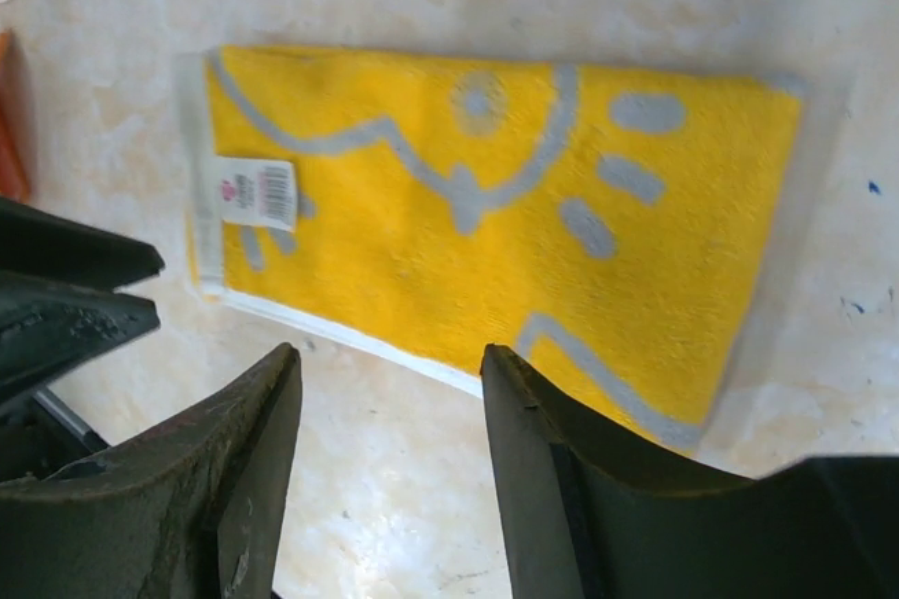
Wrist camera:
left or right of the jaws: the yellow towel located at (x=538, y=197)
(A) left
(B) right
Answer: (B) right
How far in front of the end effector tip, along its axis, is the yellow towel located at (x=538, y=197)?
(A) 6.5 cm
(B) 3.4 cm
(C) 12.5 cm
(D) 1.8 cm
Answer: (A) 6.5 cm
